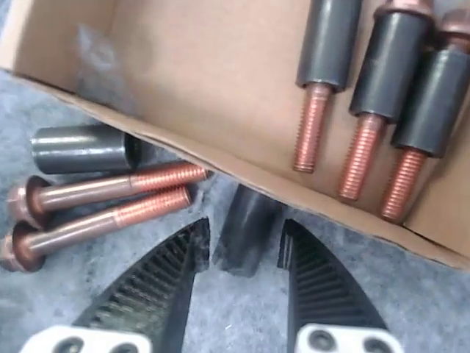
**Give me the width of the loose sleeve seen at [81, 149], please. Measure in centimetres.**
1.9 cm

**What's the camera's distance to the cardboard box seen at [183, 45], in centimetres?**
13.9 cm

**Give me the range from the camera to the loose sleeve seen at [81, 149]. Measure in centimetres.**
13.1 cm

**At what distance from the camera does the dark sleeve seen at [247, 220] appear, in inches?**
5.3 in

